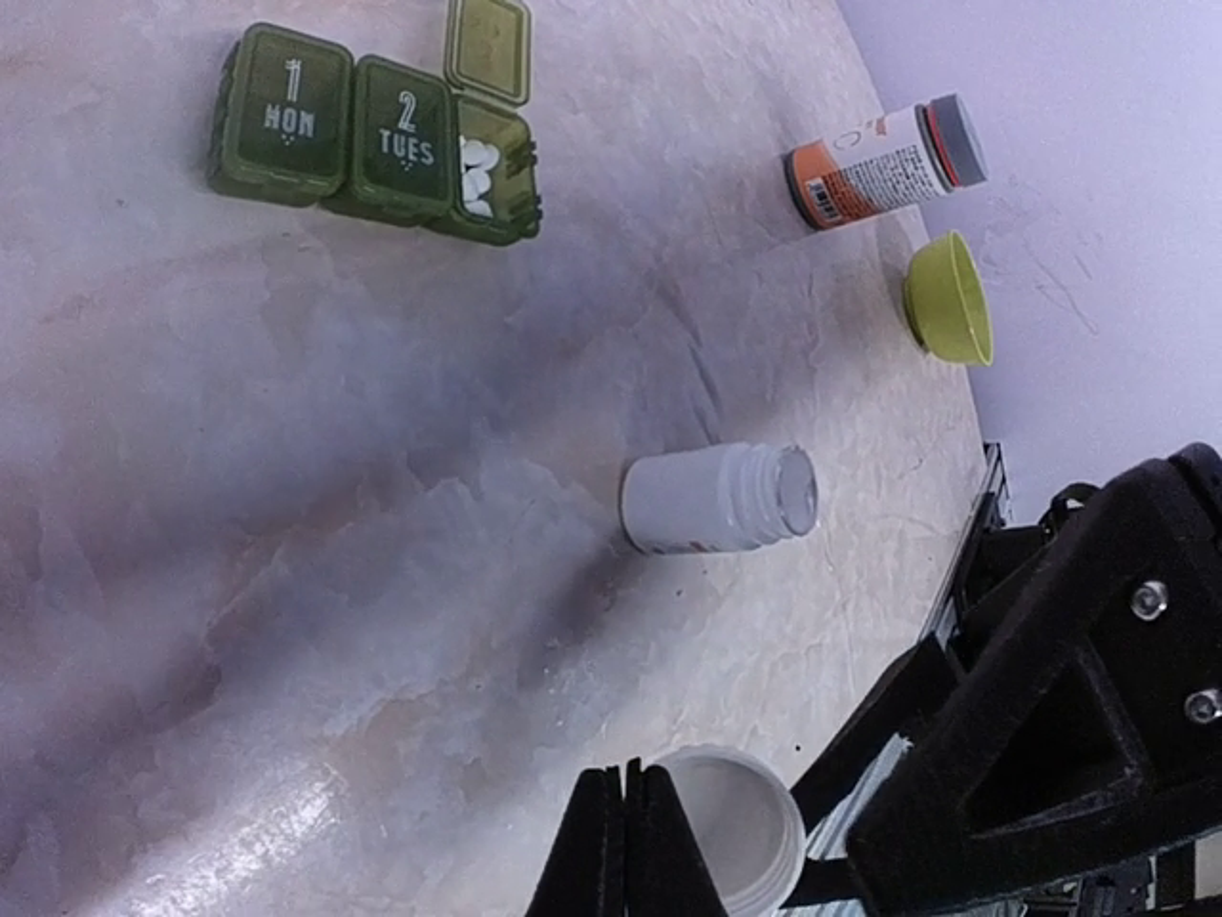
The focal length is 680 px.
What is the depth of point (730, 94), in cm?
32.3
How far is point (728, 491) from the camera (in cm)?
18.7
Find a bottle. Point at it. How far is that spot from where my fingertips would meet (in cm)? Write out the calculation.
Where the fingertips would meet: pixel (621, 793), depth ~ 9.4 cm
Bottle: pixel (739, 495), depth ~ 18.4 cm
Ahead = object depth - fingertip depth = 18.4 - 9.4 = 9.0 cm
Right of the fingertips ~ 3.4 cm
Down from the fingertips ~ -4.1 cm
Distance = sqrt(ahead**2 + right**2 + down**2) = sqrt(9.0**2 + 3.4**2 + (-4.1)**2) = 10.5 cm
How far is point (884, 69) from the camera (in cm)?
63.0
